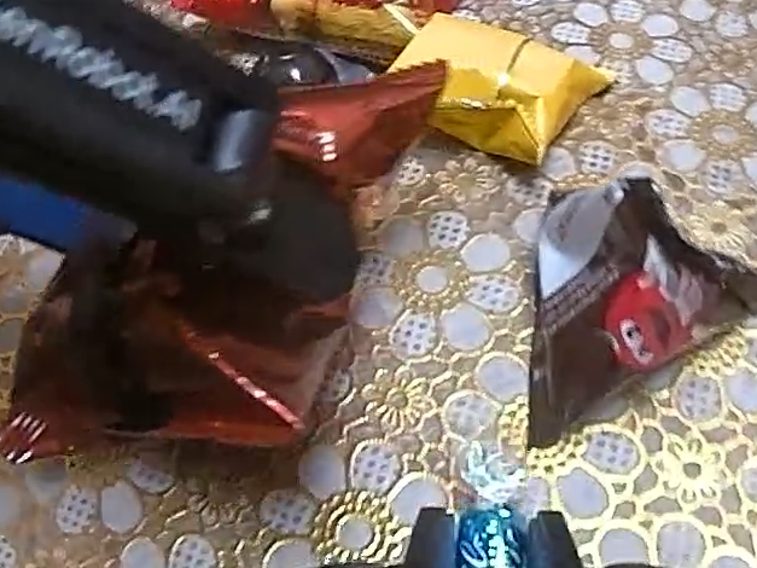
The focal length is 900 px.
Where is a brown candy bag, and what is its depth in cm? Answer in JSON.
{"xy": [626, 296], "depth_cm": 17.1}
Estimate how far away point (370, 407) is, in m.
0.202
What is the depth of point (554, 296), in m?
0.191
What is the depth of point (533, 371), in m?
0.197
